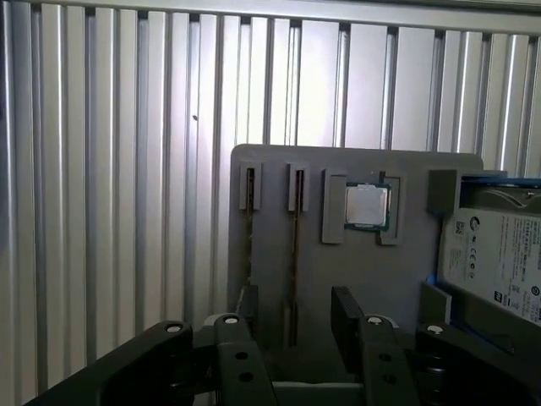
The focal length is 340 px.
From this vantage point, how far off is the ram seen at column 295, row 255? 266 millimetres.
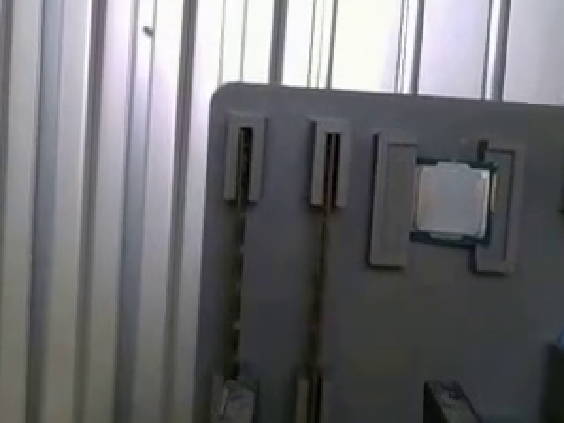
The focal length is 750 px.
From this vantage point, how far off is the square processor chip seen at column 451, row 201? 324 millimetres.
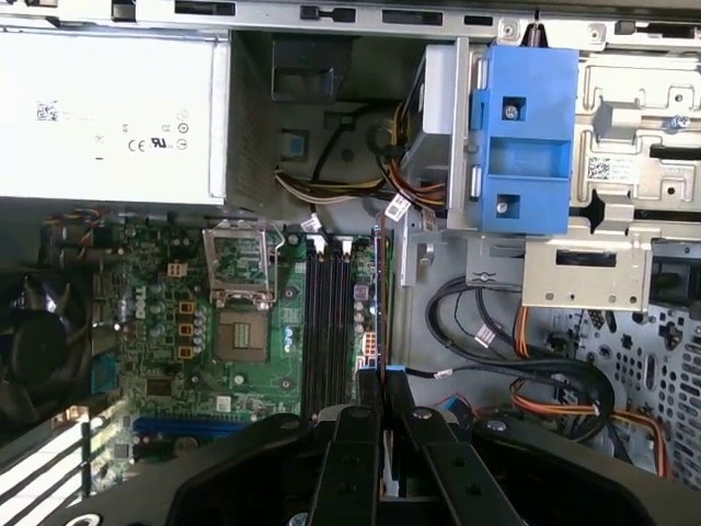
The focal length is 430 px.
From this vantage point, how far off is the spot at column 65, row 354? 279 millimetres.
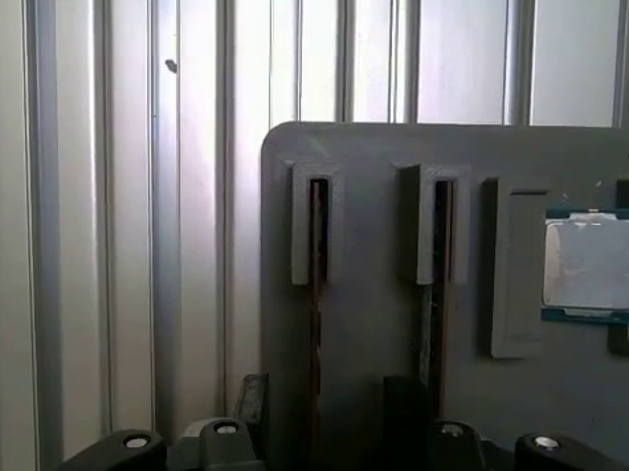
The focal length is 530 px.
From this vantage point, how far off is the ram seen at column 315, row 248? 150 millimetres.
